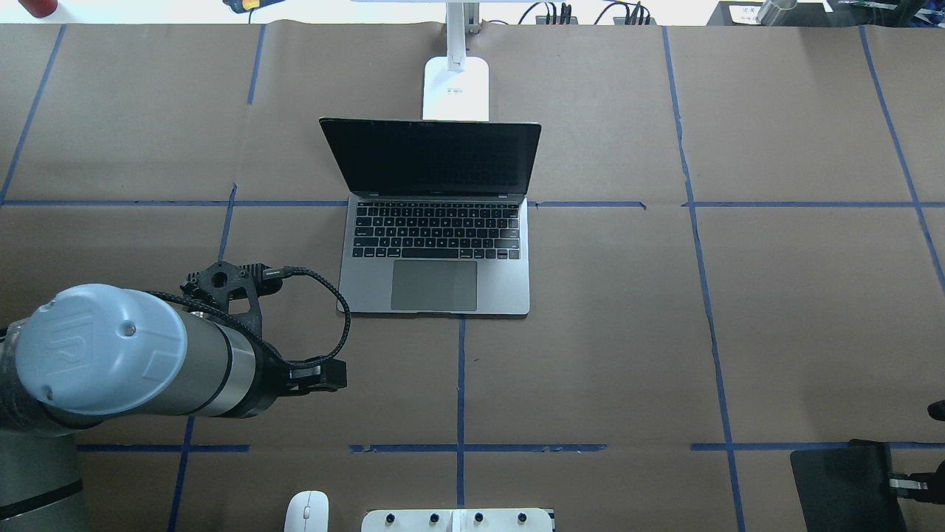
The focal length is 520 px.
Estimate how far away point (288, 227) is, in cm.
88.3
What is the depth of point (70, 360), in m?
0.293
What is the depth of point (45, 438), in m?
0.336
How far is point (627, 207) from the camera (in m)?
0.897
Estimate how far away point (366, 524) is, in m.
0.706
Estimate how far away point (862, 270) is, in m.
0.858
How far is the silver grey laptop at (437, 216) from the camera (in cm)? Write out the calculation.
Edges: (346, 216), (528, 216)
Physical size ≈ 31.2 cm
Size in pixels = 528 − 346 = 182 px
Depth = focal length × physical size ÷ size in pixels = 520 × 31.2 ÷ 182 = 89.1 cm
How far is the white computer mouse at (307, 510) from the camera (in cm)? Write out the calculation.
Edges: (286, 510), (328, 510)
Physical size ≈ 5.6 cm
Size in pixels = 328 − 286 = 42 px
Depth = focal length × physical size ÷ size in pixels = 520 × 5.6 ÷ 42 = 69.3 cm
